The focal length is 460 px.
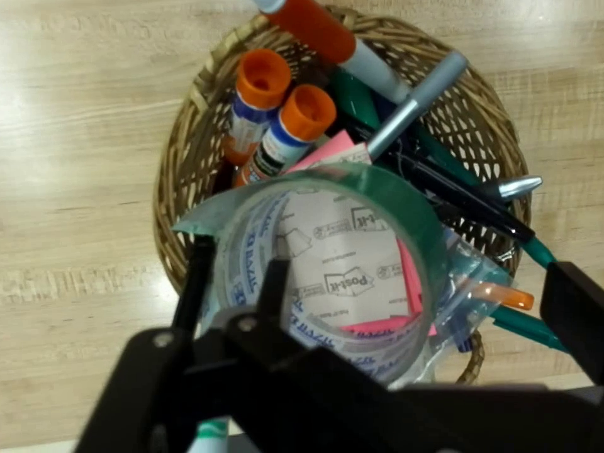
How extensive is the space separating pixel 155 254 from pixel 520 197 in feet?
0.812

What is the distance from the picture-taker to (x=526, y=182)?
0.632 feet

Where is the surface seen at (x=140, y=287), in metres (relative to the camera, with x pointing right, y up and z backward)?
(-0.119, -0.045, -0.351)

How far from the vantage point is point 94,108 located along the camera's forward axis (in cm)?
30.4

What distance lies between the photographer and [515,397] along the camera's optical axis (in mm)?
89

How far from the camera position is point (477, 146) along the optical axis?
218 mm

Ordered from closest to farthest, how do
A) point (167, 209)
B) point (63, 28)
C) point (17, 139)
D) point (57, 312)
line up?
point (167, 209)
point (63, 28)
point (17, 139)
point (57, 312)

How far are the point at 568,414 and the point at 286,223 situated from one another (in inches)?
5.79

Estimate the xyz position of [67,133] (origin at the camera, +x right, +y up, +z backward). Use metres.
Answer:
(-0.151, 0.060, -0.309)

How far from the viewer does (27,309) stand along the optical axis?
35.6 cm

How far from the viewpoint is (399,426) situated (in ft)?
0.239

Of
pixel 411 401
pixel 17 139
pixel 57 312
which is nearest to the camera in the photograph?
pixel 411 401

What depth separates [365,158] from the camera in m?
0.192

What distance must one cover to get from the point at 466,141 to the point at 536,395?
0.158 meters

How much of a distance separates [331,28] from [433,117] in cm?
10.0

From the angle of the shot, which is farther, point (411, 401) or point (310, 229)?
point (310, 229)

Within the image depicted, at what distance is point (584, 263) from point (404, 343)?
0.851 ft

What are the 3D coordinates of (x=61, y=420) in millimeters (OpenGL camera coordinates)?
(-196, -159, -392)

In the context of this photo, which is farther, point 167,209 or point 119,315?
point 119,315

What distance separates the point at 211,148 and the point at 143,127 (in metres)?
0.099

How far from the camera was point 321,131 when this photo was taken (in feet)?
0.606

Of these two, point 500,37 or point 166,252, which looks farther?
point 500,37

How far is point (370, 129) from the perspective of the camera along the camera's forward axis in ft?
0.683
